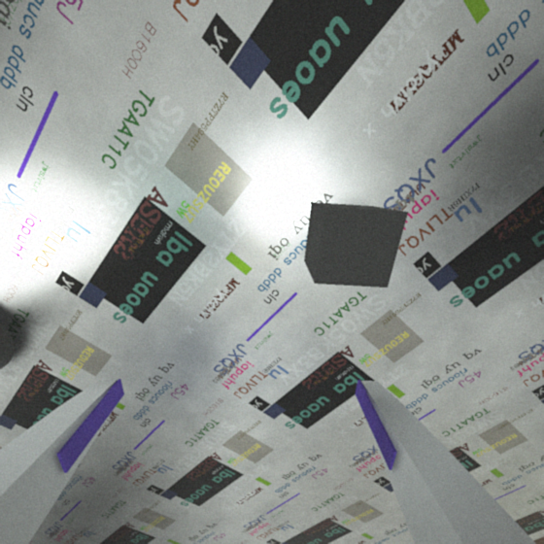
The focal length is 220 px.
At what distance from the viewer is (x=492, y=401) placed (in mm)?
236

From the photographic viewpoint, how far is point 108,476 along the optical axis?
28.1 centimetres

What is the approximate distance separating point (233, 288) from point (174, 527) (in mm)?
408

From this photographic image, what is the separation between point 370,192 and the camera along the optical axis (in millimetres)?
161

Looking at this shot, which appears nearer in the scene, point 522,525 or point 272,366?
point 272,366

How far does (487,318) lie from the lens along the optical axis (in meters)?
0.199

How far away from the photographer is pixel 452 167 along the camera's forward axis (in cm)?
15.5

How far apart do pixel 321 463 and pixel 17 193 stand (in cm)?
40.2

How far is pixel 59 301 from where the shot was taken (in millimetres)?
192

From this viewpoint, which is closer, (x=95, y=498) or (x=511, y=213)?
(x=511, y=213)

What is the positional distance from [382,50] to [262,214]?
12.1cm

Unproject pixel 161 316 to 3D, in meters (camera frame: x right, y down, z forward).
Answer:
(-0.099, 0.040, 0.197)

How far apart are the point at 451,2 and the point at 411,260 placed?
0.508 ft

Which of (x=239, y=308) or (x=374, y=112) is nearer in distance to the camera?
(x=374, y=112)

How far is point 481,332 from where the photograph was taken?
0.205 meters

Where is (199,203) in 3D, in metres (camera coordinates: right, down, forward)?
(-0.054, -0.051, 0.163)

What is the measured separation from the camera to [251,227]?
0.170 m

